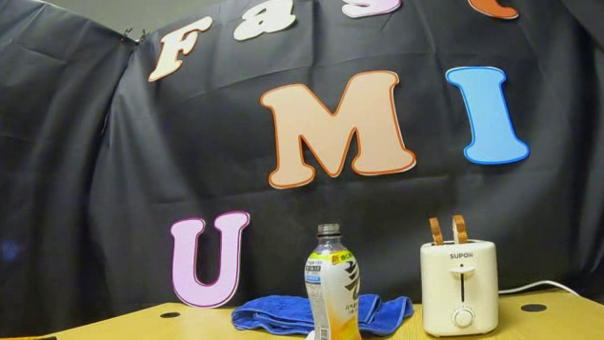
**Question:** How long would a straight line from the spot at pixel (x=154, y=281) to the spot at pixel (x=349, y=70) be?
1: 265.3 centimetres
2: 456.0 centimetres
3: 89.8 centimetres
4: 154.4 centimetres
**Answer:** 3

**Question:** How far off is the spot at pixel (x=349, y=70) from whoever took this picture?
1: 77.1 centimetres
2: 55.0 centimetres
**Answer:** 1

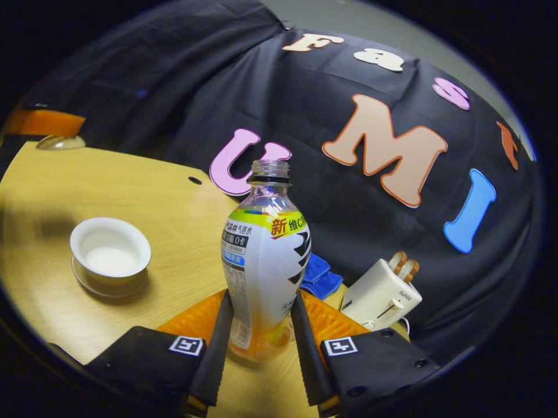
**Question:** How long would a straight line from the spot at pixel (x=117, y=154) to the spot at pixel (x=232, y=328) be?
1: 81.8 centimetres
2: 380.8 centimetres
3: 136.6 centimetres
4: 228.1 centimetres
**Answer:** 1

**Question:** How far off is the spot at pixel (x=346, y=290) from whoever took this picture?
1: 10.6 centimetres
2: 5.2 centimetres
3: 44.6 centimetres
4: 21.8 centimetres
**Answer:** 3

